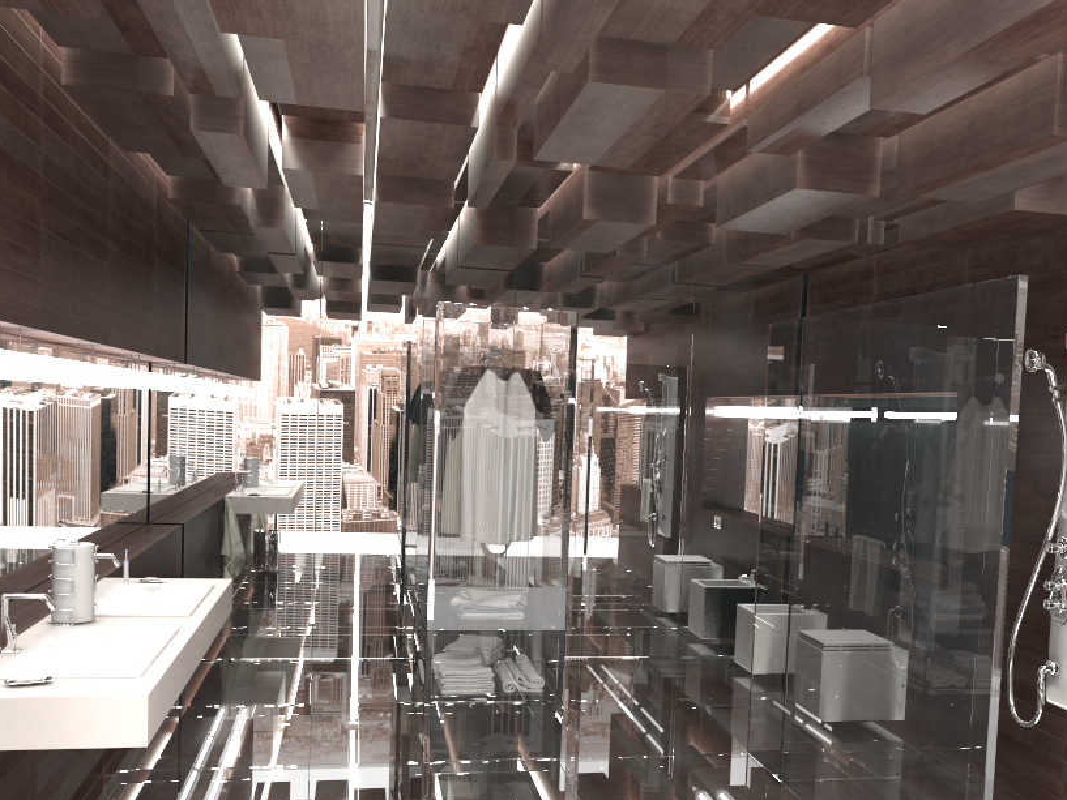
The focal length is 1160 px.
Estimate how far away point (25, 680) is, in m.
2.89
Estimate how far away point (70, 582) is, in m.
3.62
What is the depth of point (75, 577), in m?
3.63
